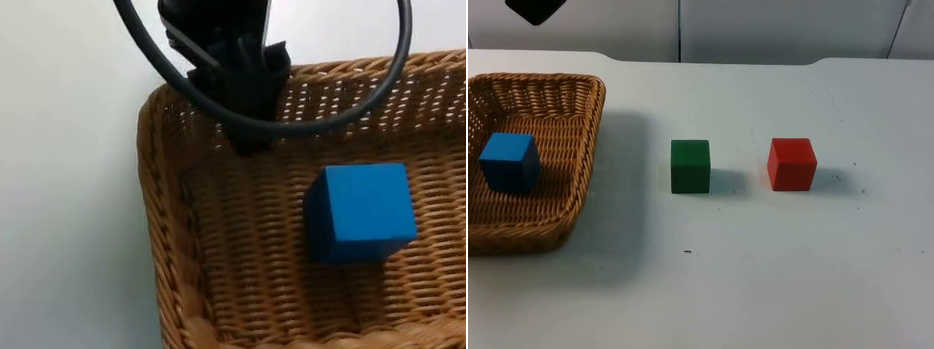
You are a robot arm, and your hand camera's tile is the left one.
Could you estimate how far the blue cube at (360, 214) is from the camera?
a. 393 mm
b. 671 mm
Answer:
a.
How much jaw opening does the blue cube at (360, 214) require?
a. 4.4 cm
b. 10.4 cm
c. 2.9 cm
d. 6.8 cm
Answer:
d.
